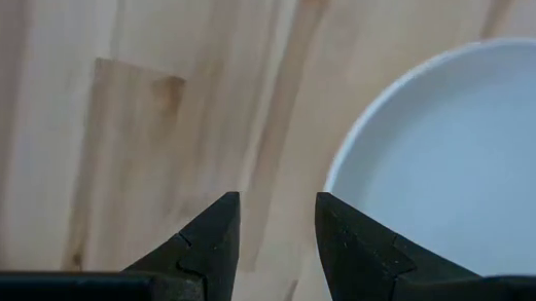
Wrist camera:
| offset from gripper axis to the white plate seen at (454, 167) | right: 10.8cm, down: 2.1cm |
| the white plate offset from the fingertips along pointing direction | 8.3cm |
